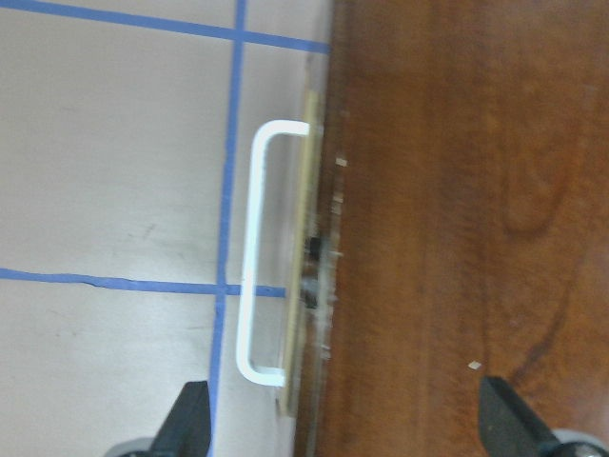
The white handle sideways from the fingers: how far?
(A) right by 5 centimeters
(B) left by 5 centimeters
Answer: B
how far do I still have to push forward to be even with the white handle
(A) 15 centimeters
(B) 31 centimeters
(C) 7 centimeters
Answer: A
